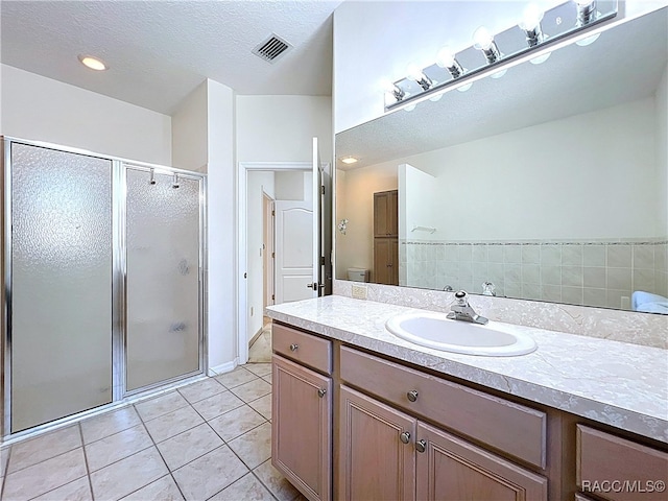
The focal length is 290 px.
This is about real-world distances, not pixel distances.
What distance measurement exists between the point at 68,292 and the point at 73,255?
256mm

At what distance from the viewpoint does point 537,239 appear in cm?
116

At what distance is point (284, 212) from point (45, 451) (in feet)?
11.6

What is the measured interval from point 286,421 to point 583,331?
1247 mm

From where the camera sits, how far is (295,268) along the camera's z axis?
462 centimetres

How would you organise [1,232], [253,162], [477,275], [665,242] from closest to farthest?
[665,242] → [477,275] → [1,232] → [253,162]

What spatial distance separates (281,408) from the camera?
1.33 m

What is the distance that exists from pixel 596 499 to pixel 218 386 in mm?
2439

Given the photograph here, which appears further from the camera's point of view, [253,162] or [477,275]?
[253,162]

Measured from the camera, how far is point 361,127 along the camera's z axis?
68.4 inches

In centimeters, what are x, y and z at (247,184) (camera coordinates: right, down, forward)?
(-90, -69, 298)

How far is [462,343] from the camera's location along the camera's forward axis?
46.1 inches

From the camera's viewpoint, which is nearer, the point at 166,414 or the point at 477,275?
the point at 477,275

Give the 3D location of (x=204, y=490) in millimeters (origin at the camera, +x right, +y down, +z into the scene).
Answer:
(-620, 1143, 1366)

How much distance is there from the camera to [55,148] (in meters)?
1.88

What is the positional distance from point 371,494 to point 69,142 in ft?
11.6

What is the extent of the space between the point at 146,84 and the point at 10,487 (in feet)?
9.55

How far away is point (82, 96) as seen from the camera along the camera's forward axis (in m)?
2.68

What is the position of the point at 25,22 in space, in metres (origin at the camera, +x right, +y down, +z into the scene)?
(-2.05, -1.52, 1.90)

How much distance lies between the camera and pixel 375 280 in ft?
5.64

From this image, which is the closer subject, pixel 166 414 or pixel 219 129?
pixel 166 414

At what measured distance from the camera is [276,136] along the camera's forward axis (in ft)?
9.36

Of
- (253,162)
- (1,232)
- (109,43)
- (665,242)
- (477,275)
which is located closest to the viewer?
(665,242)
